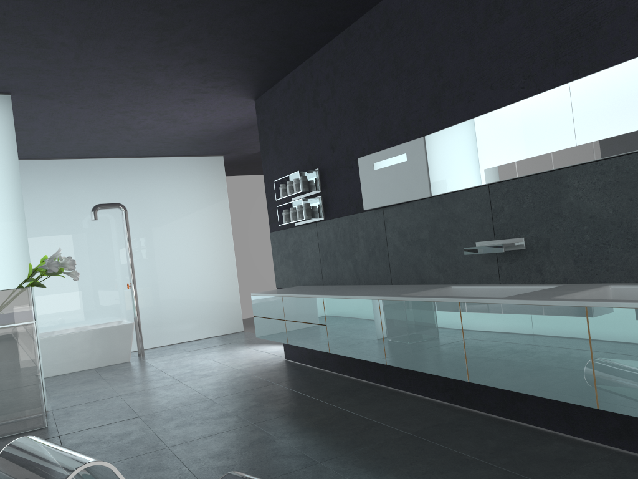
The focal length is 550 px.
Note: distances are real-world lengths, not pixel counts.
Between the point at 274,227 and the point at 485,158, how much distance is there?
4.12 metres

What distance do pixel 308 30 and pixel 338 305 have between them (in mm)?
2871

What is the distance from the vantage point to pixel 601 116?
3.41 m

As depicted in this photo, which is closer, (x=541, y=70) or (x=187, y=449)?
(x=541, y=70)

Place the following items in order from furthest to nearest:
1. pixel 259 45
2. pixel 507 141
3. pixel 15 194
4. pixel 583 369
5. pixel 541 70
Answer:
pixel 15 194
pixel 259 45
pixel 507 141
pixel 541 70
pixel 583 369

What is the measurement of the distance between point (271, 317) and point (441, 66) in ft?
10.9

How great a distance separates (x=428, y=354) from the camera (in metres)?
3.99

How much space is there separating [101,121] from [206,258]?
400cm

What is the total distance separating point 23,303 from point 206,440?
2594 mm

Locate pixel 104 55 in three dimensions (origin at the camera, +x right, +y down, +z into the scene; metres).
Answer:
(-2.23, -2.04, 5.75)

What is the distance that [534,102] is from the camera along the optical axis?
3.82 metres

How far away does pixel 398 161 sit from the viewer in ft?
16.9

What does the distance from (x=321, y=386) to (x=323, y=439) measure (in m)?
1.75

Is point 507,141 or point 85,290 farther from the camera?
point 85,290

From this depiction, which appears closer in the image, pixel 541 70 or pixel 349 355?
pixel 541 70

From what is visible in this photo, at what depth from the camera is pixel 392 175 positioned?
522cm

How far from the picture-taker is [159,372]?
26.8 ft

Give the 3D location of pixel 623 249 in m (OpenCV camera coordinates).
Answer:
(1.87, -0.01, 3.39)

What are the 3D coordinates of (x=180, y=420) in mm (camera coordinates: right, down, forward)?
(-1374, 1674, 5474)

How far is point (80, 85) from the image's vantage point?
655 centimetres

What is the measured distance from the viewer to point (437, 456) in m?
3.82

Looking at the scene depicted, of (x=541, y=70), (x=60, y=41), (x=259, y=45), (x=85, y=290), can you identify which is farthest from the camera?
(x=85, y=290)

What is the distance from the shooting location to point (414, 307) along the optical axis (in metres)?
4.08
